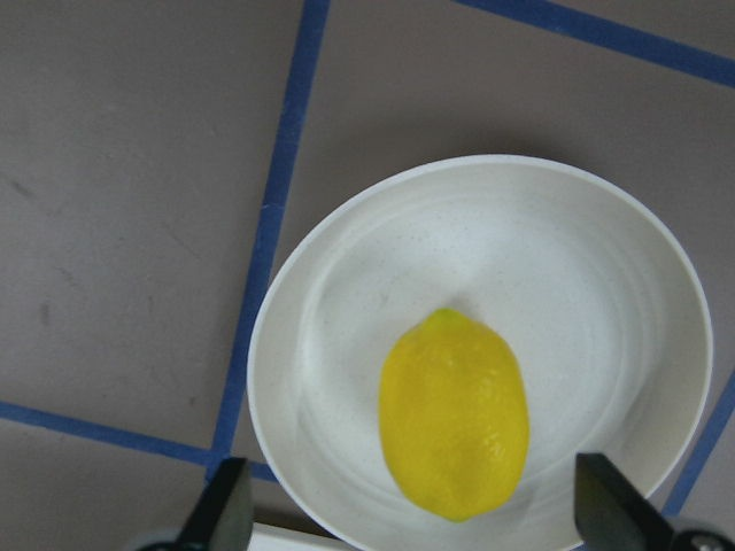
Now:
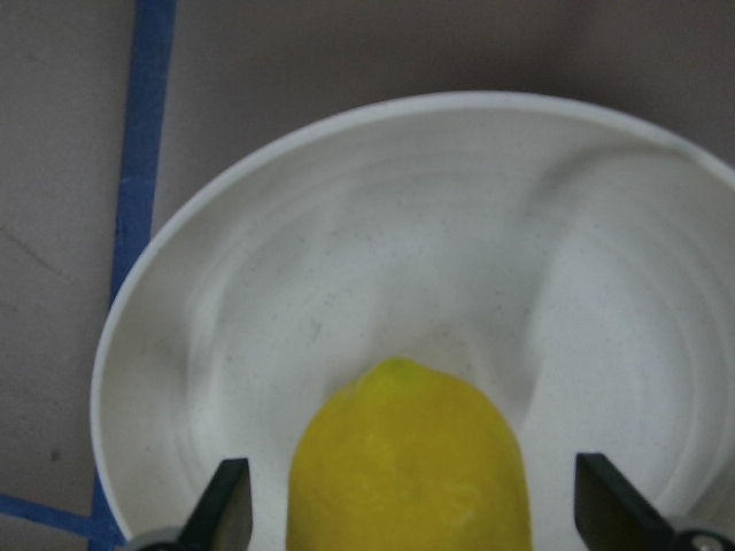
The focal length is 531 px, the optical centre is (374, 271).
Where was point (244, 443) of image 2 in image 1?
[330, 382]
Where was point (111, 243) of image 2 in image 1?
[250, 247]
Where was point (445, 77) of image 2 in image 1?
[466, 143]
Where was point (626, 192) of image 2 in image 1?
[573, 208]
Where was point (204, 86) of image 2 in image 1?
[321, 148]
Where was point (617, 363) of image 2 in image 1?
[574, 316]
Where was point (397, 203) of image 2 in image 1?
[438, 218]
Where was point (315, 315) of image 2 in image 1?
[384, 290]
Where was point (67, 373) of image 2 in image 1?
[207, 339]
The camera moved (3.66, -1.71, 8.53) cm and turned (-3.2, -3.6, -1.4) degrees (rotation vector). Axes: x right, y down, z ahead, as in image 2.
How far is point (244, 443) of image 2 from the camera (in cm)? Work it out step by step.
Match in image 1: (330, 382)
Lens distortion: small
Without the rotation = (330, 382) rotated by (3.2, 3.6, 1.4) degrees = (361, 350)
Parallax in x = 361 - 244 = 117 px
Pixels from centre = 361 - 374 = -13 px
Depth = (focal length * move right - pixels from centre * move ahead) / parallax = (531 * 3.66 - (-13) * 8.53) / 117 = (1943.46 - (-110.89)) / 117 = 2054.35 / 117 = 17.6 cm
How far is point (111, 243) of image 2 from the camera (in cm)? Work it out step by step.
Match in image 1: (250, 247)
Lens distortion: small
Without the rotation = (250, 247) rotated by (3.2, 3.6, 1.4) degrees = (285, 215)
Parallax in x = 285 - 111 = 174 px
Pixels from centre = 285 - 374 = -89 px
Depth = (focal length * move right - pixels from centre * move ahead) / parallax = (531 * 3.66 - (-89) * 8.53) / 174 = (1943.46 - (-759.17)) / 174 = 2702.63 / 174 = 15.5 cm
